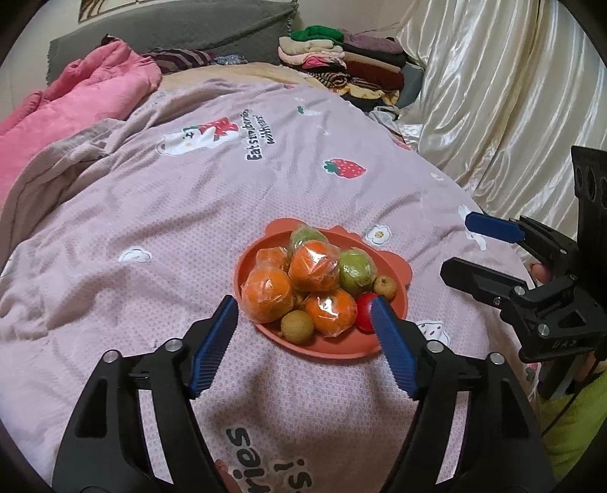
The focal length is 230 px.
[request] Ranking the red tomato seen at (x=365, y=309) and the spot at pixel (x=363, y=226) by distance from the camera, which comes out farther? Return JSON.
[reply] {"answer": "spot at pixel (x=363, y=226)"}
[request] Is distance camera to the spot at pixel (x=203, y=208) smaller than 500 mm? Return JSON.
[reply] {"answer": true}
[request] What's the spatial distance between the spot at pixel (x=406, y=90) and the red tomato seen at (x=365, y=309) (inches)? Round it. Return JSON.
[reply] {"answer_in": 72}
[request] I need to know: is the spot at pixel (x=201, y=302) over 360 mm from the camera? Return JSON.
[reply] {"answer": false}
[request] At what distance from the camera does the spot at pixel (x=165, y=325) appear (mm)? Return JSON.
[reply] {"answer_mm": 158}
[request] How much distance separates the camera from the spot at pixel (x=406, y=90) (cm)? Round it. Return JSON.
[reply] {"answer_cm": 136}
